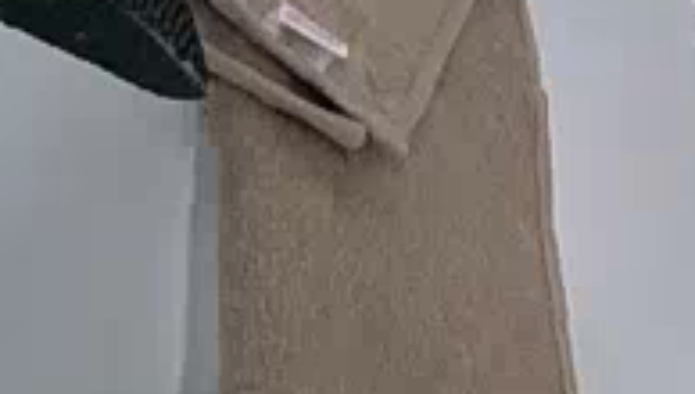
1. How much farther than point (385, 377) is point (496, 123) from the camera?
9.9 cm
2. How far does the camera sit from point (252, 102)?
29.5 cm
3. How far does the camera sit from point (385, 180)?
31.4 cm
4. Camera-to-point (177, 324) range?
26.4 cm
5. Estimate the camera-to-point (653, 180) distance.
45.9 cm
